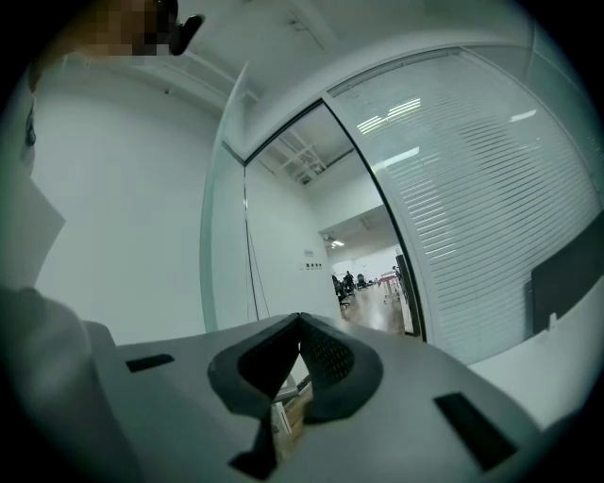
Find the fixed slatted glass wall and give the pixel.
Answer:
[491,190]

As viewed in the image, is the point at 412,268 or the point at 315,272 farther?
the point at 315,272

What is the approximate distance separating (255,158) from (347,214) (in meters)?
2.02

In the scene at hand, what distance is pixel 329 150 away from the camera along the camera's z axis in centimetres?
264.2

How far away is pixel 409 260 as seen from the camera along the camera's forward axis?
0.44 meters

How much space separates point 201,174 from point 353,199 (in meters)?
2.47

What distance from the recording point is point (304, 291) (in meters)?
1.77

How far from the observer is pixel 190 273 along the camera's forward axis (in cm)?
83.7

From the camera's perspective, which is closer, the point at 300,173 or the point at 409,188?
the point at 409,188

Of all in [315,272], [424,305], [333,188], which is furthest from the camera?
[333,188]

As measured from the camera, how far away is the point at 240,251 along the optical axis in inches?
45.07

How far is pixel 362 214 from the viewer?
99.21 inches

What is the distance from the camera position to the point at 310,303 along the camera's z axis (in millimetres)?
1765

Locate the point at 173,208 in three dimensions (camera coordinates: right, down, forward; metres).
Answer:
(-0.976, -0.262, 0.853)

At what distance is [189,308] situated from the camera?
75.2 centimetres

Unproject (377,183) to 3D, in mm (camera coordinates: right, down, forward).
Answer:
(311, -242, 521)

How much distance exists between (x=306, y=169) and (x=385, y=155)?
2.63 m

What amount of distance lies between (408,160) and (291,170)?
2754mm
